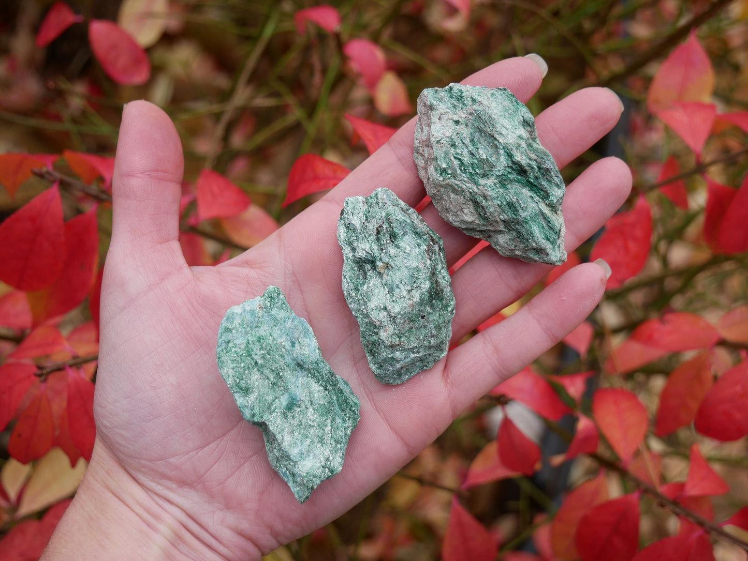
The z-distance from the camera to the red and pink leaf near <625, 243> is 22.4 cm.
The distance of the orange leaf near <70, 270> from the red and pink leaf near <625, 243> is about 17.4 cm.
